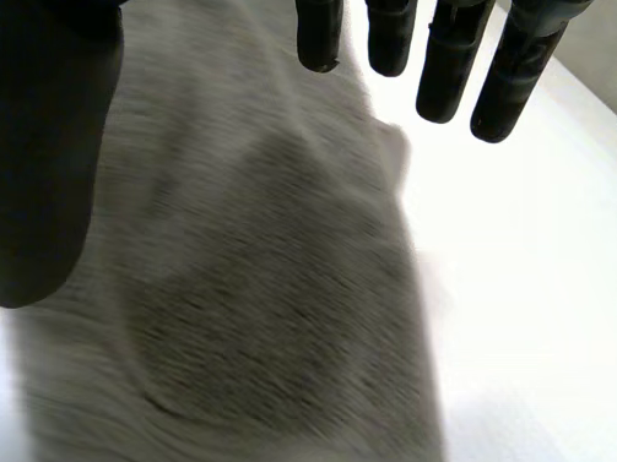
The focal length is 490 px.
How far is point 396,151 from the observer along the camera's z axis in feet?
1.44

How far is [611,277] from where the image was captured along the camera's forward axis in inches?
17.07

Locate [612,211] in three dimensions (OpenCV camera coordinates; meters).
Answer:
(0.306, -0.020, 0.490)

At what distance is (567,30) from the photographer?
680 millimetres

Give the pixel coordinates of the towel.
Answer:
(265, 315)

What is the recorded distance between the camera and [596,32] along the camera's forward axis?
0.66m

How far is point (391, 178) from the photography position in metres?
0.42

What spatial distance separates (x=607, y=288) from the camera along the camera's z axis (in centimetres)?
42.4

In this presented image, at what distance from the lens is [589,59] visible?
2.182ft

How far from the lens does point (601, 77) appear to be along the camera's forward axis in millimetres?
658
